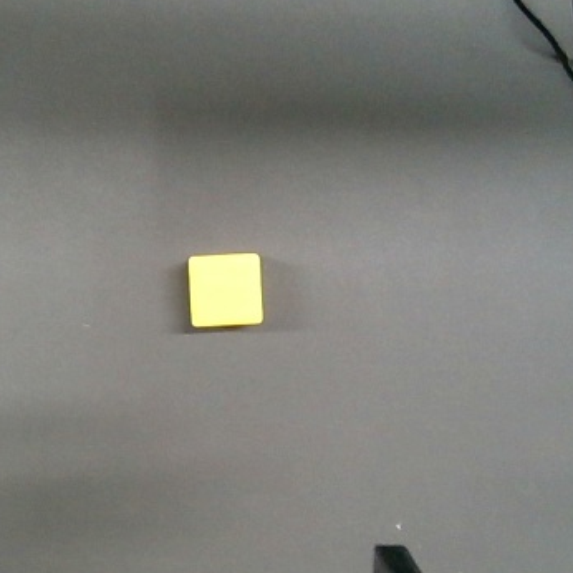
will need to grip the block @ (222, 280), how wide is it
5.0 centimetres
